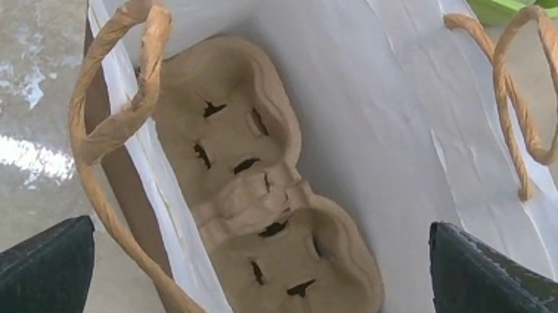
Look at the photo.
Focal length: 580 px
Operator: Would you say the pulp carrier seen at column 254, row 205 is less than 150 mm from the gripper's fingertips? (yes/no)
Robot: No
